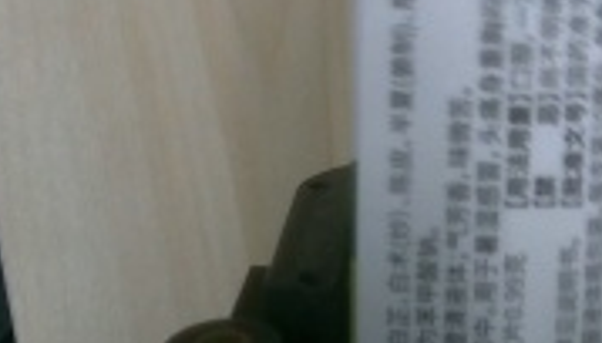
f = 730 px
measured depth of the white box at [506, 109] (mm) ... 63
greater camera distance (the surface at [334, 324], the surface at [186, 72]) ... surface at [186, 72]
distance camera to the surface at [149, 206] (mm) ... 164
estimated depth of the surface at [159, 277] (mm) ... 165
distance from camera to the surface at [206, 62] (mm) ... 159
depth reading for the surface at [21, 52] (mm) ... 161
